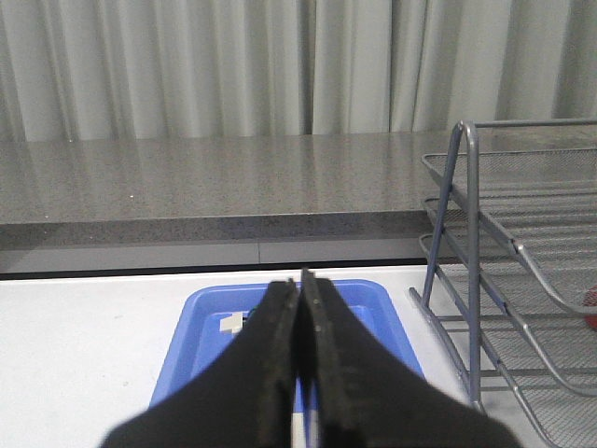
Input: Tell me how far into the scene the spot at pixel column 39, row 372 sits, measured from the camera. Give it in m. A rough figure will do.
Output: approximately 0.52 metres
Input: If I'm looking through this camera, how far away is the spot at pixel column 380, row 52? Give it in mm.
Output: approximately 1156 millimetres
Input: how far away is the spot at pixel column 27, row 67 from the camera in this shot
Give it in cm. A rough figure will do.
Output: approximately 117 centimetres
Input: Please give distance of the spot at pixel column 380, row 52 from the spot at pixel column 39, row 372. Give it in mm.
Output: approximately 988 millimetres
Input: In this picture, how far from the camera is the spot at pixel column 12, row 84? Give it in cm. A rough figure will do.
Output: approximately 121 centimetres
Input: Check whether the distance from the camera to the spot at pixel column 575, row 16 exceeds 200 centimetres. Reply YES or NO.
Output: NO
